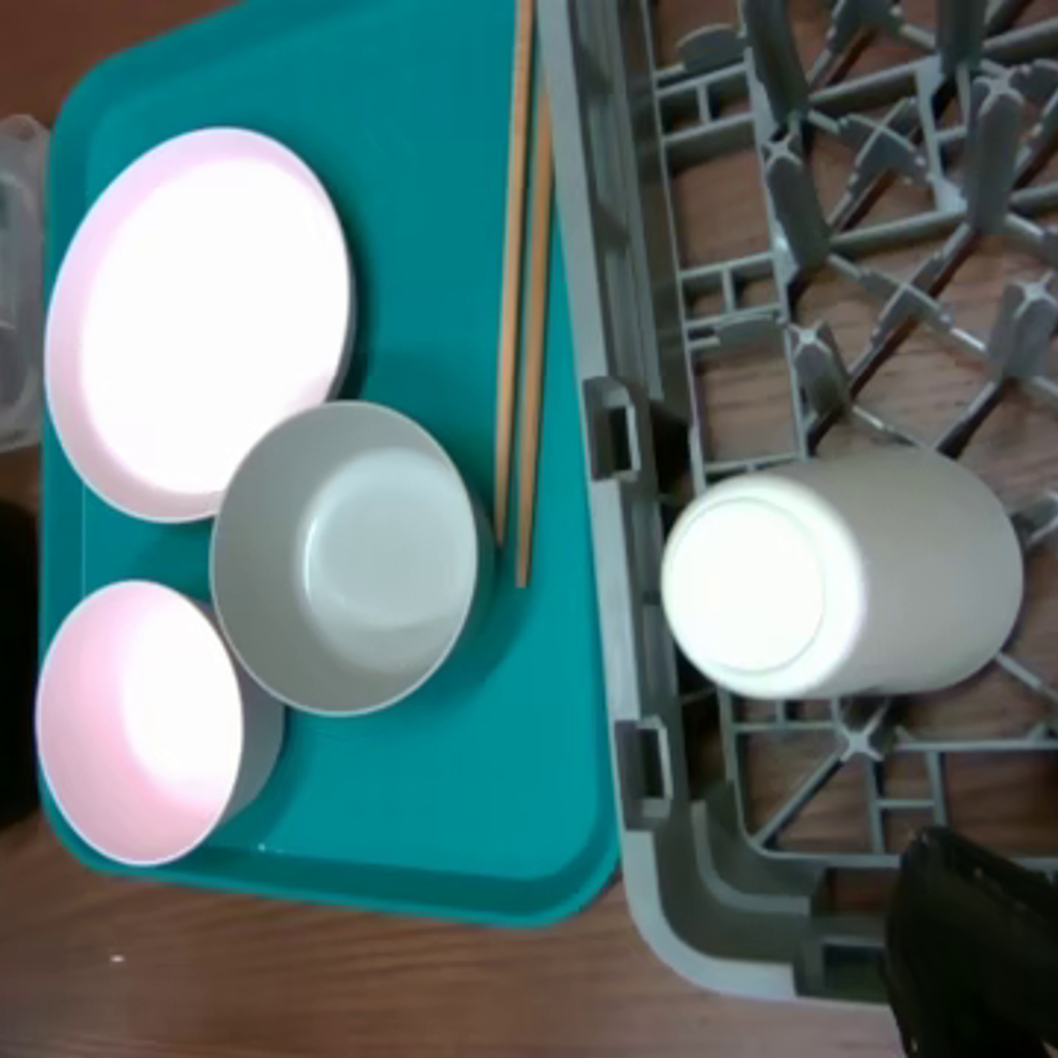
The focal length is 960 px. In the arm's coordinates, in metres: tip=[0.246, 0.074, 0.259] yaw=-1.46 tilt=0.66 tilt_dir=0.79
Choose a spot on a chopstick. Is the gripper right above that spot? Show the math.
Chopstick: at (506, 421)
Going straight down, the gripper lands at: (771, 675)
Gap right in the image ≈ -0.098 m
Gap up in the image ≈ 0.096 m
Image right, in the arm's axes = (cos(yaw), sin(yaw)) = (cos(-1.46), sin(-1.46)) = (0.111, -0.994)
Image up, in the arm's axes = (-sin(yaw), cos(yaw)) = (0.994, 0.111)
Move = gap right × image right + gap up × image up = -0.098 × (0.111, -0.994) + 0.096 × (0.994, 0.111) = (0.085, 0.108) m
Goal = tip + move = (0.246, 0.074) + (0.085, 0.108) = (0.331, 0.182) m
Distance to move = √(0.085² + 0.108²) = 0.137 m
Lined up (within 0.02 m)? 0.137 ≥ 0.02, so no
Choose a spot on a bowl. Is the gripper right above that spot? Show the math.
Bowl: at (351, 548)
Going straight down, the gripper lands at: (771, 675)
Gap right in the image ≈ -0.171 m
Gap up in the image ≈ 0.048 m
Image right, in the arm's axes = (cos(yaw), sin(yaw)) = (cos(-1.46), sin(-1.46)) = (0.111, -0.994)
Image up, in the arm's axes = (-sin(yaw), cos(yaw)) = (0.994, 0.111)
Move = gap right × image right + gap up × image up = -0.171 × (0.111, -0.994) + 0.048 × (0.994, 0.111) = (0.029, 0.175) m
Goal = tip + move = (0.246, 0.074) + (0.029, 0.175) = (0.275, 0.249) m
Distance to move = √(0.029² + 0.175²) = 0.177 m
Lined up (within 0.02 m)? 0.177 ≥ 0.02, so no
